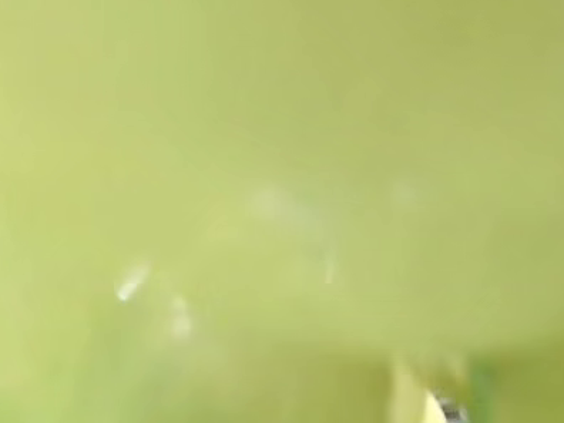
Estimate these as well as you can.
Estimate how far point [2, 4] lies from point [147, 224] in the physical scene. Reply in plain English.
Approximately 5.7 centimetres.
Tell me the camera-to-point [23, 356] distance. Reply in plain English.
Looks like 9.3 centimetres.
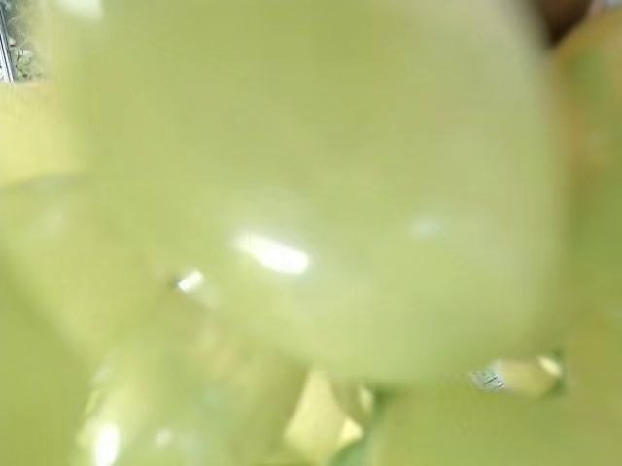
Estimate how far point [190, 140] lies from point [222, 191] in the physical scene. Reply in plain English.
Approximately 1.1 centimetres.
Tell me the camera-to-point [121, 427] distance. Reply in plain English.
Looks like 6.2 centimetres.
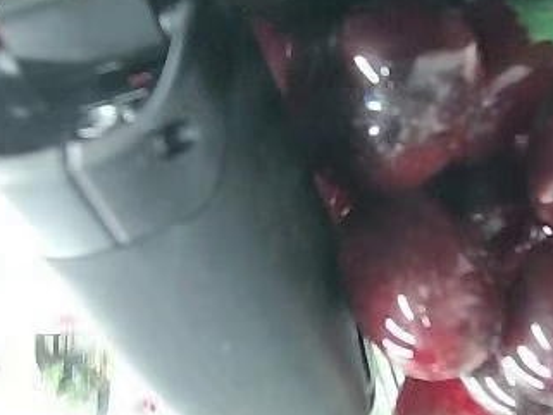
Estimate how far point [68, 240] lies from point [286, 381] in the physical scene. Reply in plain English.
Approximately 4.4 centimetres.
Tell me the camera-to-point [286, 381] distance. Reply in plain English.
Looks like 8.9 centimetres.
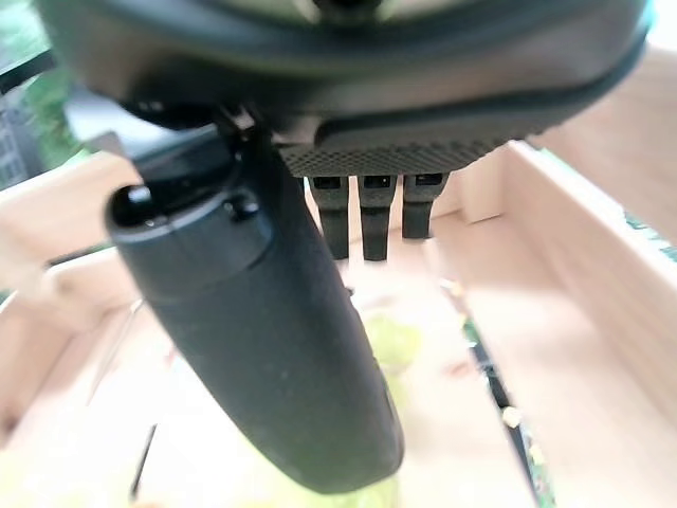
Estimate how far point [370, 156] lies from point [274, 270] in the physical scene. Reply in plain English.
Approximately 3.4 centimetres.
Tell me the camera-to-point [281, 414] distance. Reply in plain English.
Looks like 8.6 centimetres.
